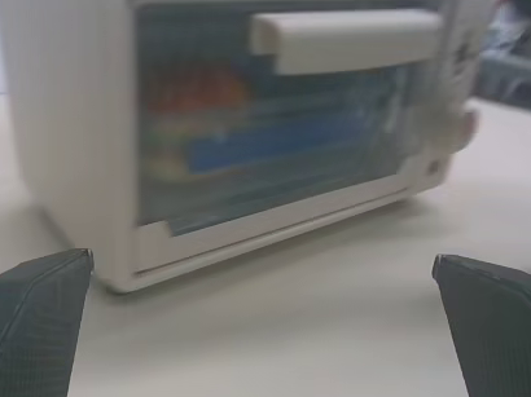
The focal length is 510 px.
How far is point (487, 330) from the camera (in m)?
0.084
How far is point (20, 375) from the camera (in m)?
0.068
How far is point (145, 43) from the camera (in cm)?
21.7
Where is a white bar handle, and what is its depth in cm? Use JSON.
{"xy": [360, 39], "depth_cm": 26.3}
